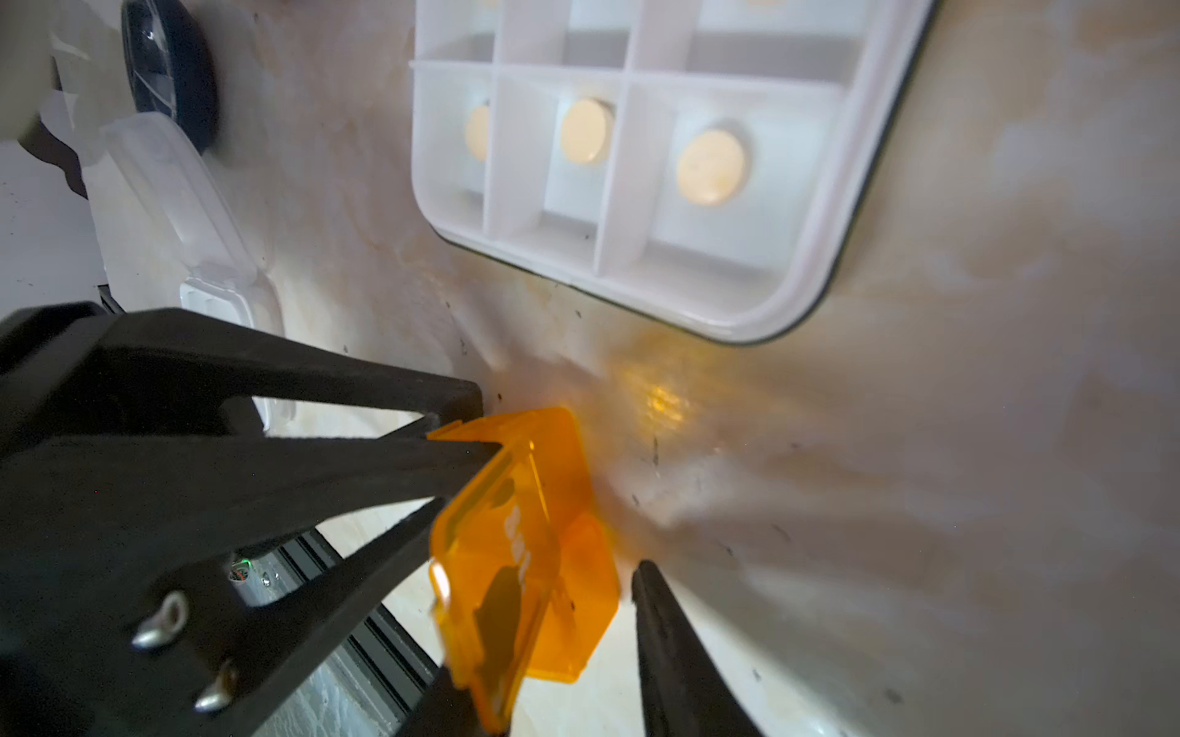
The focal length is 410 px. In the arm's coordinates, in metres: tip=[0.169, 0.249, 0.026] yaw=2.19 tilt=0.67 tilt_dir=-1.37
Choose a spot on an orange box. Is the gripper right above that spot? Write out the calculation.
Orange box: at (511, 575)
Spot straight below the gripper: (581, 595)
Gap right in the picture ≈ -0.002 m
Gap up in the picture ≈ 0.016 m
Picture right, in the arm's axes = (cos(yaw), sin(yaw)) = (cos(2.19), sin(2.19)) = (-0.580, 0.814)
Picture up, in the arm's axes = (-sin(yaw), cos(yaw)) = (-0.814, -0.580)
Move = gap right * picture right + gap up * picture up = -0.002 * (-0.580, 0.814) + 0.016 * (-0.814, -0.580) = (-0.012, -0.011) m
Goal = tip + move = (0.169, 0.249) + (-0.012, -0.011) = (0.157, 0.238) m
Distance to move = sqrt((-0.012)^2 + (-0.011)^2) = 0.016 m
Lined up (within 0.02 m)? 0.016 < 0.02, so yes
